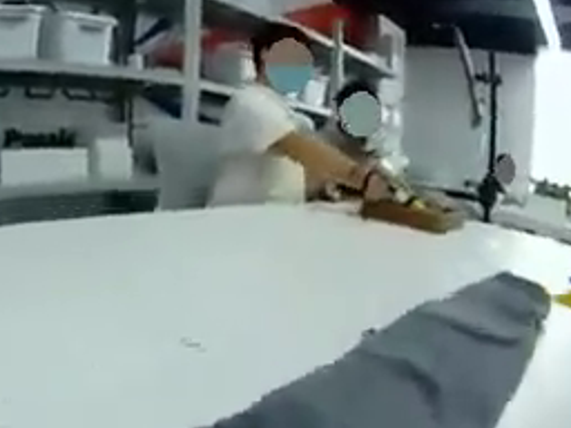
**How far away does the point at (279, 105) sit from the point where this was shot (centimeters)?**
~162.1 centimeters

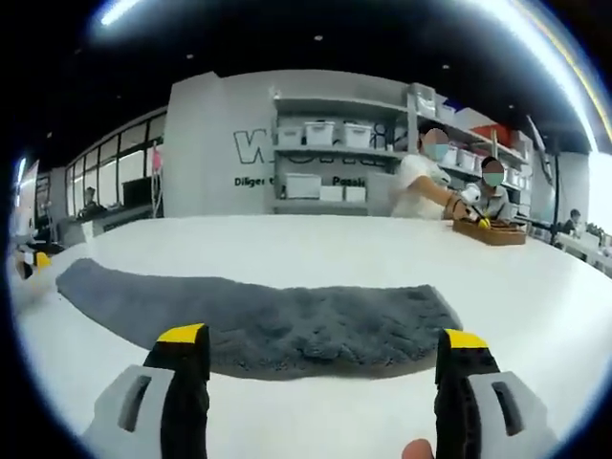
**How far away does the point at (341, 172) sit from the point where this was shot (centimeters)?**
~251.9 centimeters

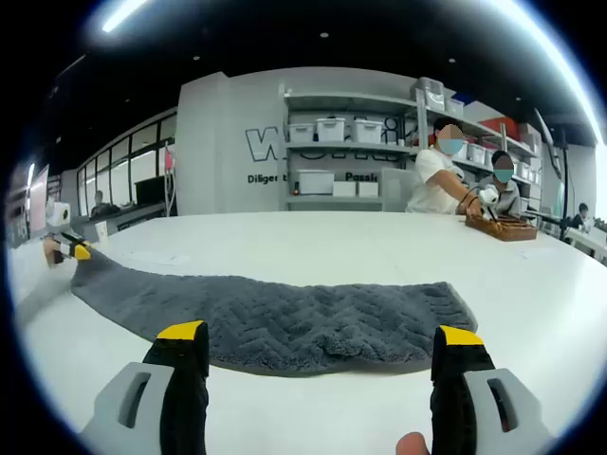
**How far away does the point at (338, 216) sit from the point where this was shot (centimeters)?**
~85.8 centimeters

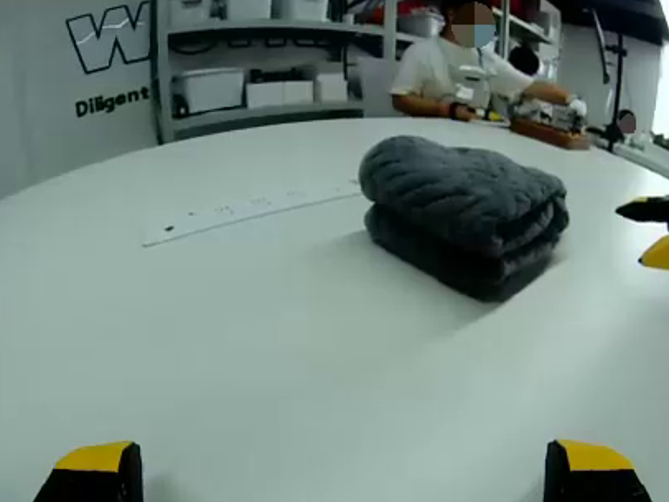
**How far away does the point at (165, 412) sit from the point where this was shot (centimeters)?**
~13.7 centimeters

